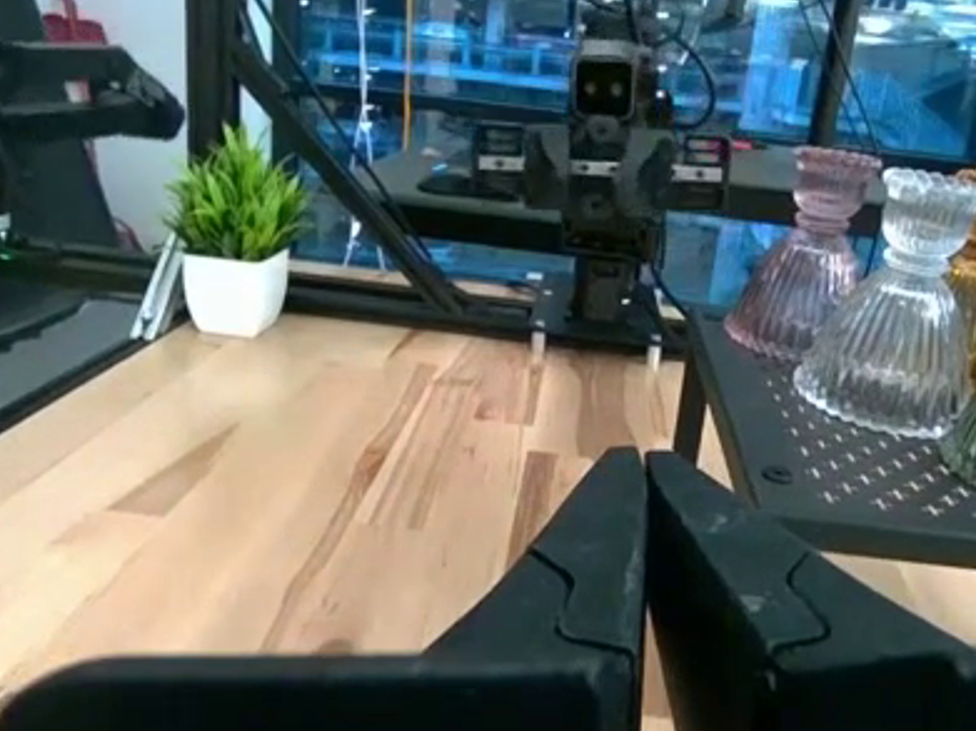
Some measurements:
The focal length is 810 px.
| closer to camera (the black tray seen at (857, 487) vs the small plant seen at (238, 190)) | the black tray |
| width of the small plant seen at (238, 190) | 10 cm |
